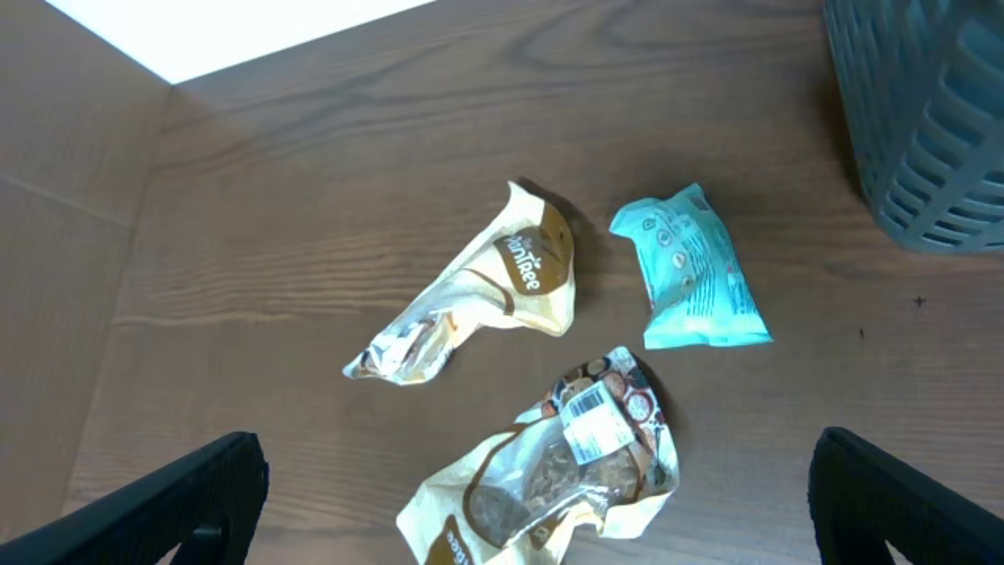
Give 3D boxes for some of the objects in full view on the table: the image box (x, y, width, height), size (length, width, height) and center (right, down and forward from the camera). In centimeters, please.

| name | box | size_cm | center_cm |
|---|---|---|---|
| teal plastic packet | [610, 184, 162, 166] | [11.4, 7.3, 4.3] | [12.6, -0.6, 35.3] |
| beige brown snack wrapper | [344, 182, 232, 203] | [20.1, 11.9, 6.6] | [-1.5, 2.6, 39.1] |

